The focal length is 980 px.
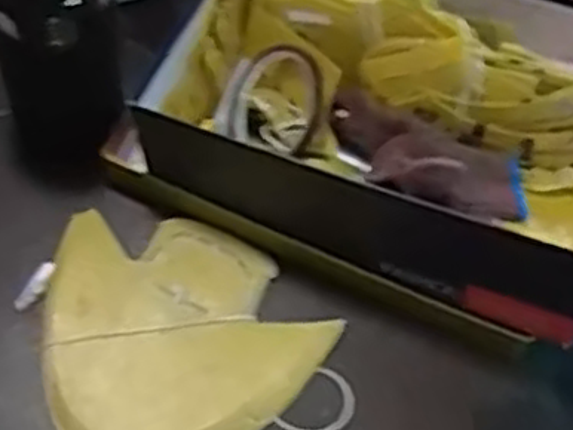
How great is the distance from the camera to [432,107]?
703 millimetres

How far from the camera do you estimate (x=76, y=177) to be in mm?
734

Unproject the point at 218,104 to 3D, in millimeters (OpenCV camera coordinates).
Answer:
(-53, -86, 754)

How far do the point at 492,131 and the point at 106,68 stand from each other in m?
0.287

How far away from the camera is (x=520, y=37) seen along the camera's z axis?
28.44 inches

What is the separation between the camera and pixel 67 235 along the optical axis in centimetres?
71.5

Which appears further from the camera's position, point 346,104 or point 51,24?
point 346,104

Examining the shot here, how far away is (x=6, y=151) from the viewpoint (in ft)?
2.463

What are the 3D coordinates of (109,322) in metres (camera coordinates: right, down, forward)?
(-0.125, 0.076, 0.688)

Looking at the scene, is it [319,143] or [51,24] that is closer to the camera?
[51,24]

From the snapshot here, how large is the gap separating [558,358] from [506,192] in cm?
12.8

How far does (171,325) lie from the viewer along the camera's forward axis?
0.691 m

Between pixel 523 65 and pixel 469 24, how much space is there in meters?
0.057

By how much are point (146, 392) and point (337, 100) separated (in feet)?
0.825

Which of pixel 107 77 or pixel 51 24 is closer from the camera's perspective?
pixel 51 24

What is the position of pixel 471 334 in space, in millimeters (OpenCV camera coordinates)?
(128, 83, 691)

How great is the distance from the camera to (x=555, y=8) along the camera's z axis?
70.5 centimetres

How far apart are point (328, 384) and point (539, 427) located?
0.143 meters

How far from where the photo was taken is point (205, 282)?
27.80 inches

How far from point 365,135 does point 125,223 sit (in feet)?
0.622

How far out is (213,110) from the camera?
0.769 m
